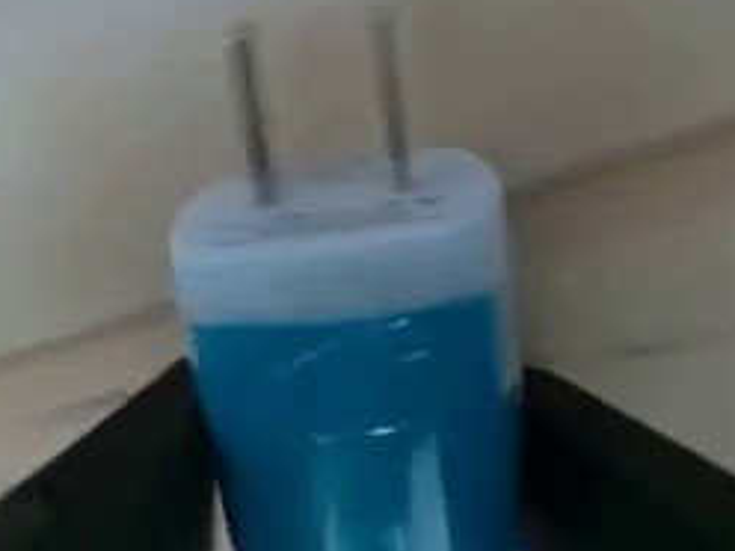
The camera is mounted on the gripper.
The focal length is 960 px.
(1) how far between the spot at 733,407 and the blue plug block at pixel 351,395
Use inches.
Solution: 1.9 inches
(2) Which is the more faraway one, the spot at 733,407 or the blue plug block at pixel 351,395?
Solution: The spot at 733,407
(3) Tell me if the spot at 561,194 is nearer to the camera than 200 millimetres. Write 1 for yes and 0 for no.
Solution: 1
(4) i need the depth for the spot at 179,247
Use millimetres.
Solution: 87 millimetres
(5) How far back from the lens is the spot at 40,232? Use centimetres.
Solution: 10.8 centimetres
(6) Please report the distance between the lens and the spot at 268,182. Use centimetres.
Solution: 9.5 centimetres
